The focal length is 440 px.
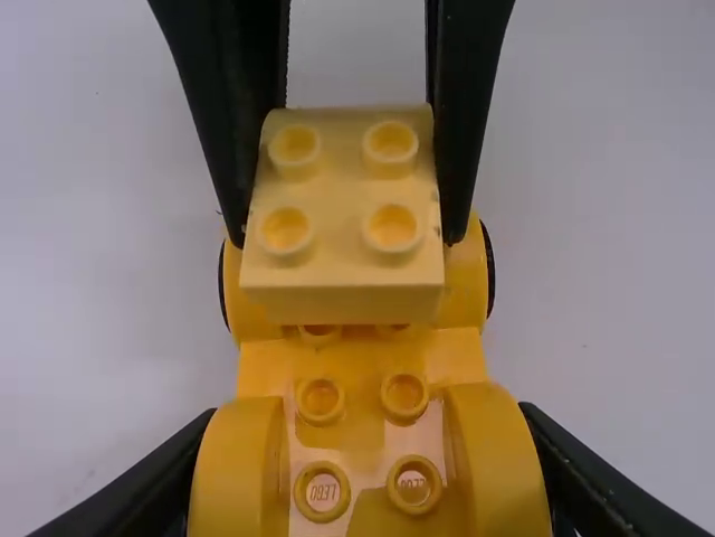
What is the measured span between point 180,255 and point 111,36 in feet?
0.44

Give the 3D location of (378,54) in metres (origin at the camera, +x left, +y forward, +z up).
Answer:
(-0.005, 0.182, 0.091)

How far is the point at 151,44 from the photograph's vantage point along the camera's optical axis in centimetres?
19.2

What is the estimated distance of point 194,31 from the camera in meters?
0.07

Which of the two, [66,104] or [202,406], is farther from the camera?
[66,104]

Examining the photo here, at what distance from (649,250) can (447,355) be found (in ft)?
0.26

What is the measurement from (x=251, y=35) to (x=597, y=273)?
0.351 feet

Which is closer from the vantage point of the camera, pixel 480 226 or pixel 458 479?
pixel 458 479

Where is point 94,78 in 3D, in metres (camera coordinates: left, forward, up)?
(0.114, 0.180, 0.081)

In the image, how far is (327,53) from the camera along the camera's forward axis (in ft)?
0.60

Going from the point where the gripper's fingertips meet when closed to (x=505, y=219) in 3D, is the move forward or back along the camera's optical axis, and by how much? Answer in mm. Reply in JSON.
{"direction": "forward", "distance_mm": 40}

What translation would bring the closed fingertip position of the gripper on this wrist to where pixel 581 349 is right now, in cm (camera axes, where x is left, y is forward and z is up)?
(-5.5, 1.8, 1.5)

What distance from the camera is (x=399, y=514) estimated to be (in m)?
0.07

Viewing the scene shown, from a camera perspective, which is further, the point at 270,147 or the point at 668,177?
the point at 668,177

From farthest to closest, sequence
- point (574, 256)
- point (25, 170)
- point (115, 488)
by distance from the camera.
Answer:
point (25, 170) → point (574, 256) → point (115, 488)

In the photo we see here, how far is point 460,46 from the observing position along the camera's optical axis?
2.54 inches

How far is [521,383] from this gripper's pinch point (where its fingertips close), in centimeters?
4.1

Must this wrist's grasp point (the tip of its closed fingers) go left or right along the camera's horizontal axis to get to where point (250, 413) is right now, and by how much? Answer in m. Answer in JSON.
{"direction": "left", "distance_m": 0.021}

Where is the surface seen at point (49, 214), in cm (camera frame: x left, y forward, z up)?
(10.5, 14.2, 1.9)

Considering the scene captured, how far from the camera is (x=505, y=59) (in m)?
0.18

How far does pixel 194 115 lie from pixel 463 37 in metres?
0.04

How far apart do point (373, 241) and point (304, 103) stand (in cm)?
11.6

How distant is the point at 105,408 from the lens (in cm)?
10.9

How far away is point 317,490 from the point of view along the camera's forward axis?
7.7cm

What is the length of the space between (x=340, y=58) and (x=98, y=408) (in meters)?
0.15

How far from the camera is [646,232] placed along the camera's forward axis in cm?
13.0

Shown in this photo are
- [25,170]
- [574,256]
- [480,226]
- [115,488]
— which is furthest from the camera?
[25,170]
